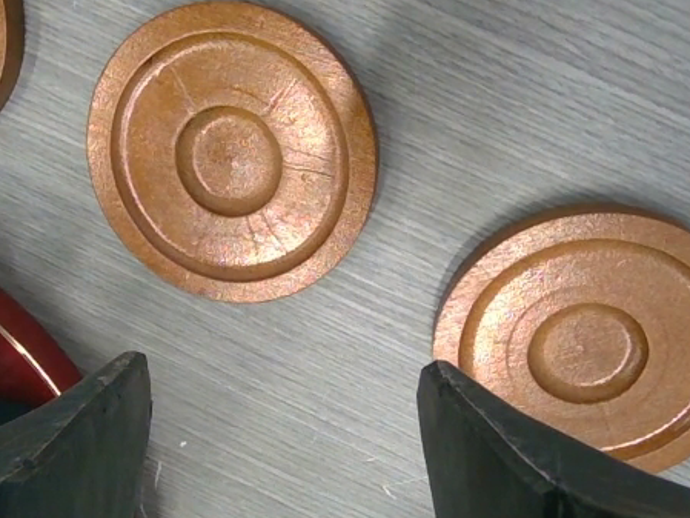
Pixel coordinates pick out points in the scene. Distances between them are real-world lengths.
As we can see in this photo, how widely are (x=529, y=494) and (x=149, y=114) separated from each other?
202 mm

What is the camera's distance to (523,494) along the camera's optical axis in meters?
0.082

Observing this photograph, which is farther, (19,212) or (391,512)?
(391,512)

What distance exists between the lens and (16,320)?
272 millimetres

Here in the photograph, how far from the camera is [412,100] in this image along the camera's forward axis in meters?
0.232

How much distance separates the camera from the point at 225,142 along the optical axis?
0.793ft

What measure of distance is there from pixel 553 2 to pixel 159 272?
168 mm

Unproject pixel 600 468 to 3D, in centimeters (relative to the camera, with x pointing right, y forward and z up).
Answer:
(3.2, 8.5, -2.7)

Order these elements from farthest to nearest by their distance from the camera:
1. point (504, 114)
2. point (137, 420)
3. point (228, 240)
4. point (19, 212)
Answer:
1. point (19, 212)
2. point (228, 240)
3. point (504, 114)
4. point (137, 420)

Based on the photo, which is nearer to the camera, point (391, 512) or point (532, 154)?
point (532, 154)

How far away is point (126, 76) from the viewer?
0.234 meters

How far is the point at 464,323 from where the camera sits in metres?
0.246

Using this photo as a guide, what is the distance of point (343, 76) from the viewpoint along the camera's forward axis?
0.729 feet

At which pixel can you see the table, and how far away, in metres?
(283, 391), 0.281 metres

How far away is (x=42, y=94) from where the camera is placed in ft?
0.828

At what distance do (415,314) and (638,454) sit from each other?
0.319 ft

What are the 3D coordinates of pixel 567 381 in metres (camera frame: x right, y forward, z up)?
(0.082, 0.250, -0.046)

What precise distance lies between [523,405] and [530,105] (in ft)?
0.358
